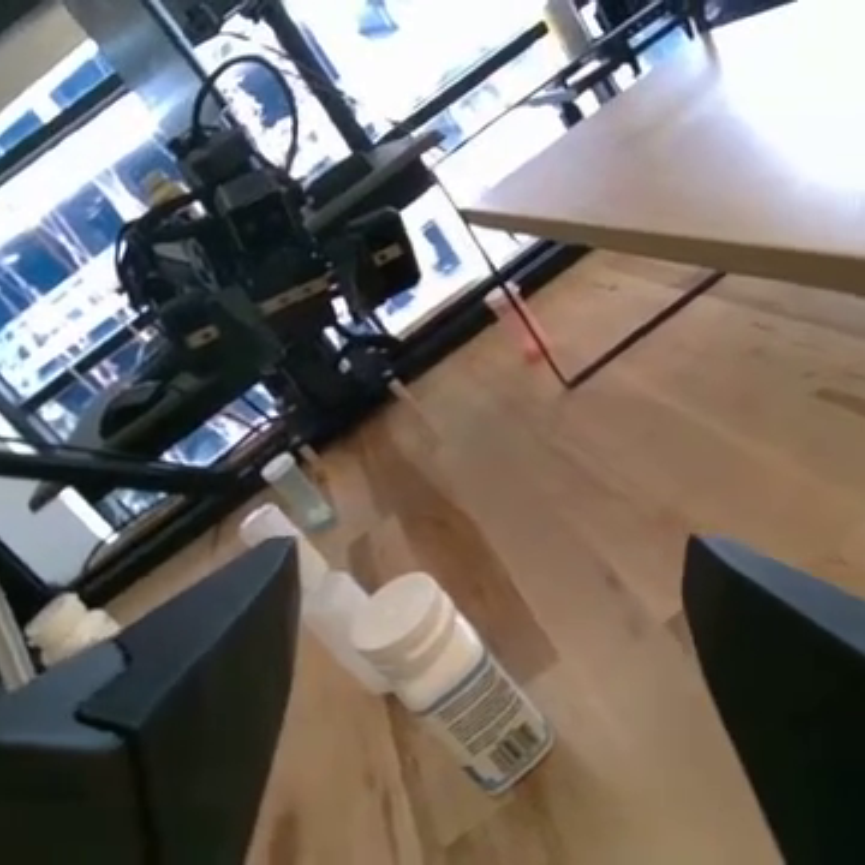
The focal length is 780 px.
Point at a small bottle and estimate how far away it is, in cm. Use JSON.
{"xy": [416, 637], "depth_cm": 28.2}
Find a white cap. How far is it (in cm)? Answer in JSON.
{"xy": [282, 464], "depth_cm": 59.4}
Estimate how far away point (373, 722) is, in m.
0.38
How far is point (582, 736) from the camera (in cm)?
30.6
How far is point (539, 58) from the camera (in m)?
2.74
